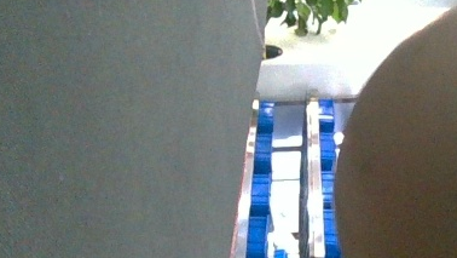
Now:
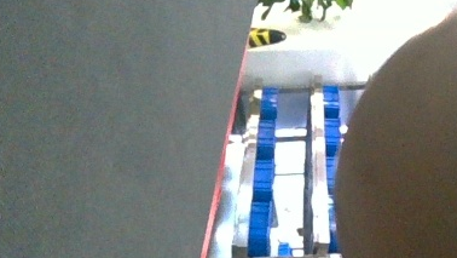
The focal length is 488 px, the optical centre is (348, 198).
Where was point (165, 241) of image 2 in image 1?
out of view
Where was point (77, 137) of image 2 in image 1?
out of view
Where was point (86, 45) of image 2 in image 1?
[143, 187]
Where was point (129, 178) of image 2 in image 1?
out of view
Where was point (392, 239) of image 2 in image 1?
on the gripper
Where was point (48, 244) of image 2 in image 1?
out of view
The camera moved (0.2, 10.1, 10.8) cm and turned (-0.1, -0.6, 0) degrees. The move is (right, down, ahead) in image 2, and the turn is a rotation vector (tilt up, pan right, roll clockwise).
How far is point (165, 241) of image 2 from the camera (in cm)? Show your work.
Same point in image 1: out of view, so can't triangulate
Depth by eye ≈ 47.6 cm
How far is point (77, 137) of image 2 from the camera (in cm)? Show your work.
Same point in image 1: out of view, so can't triangulate
Depth by eye ≈ 33.0 cm
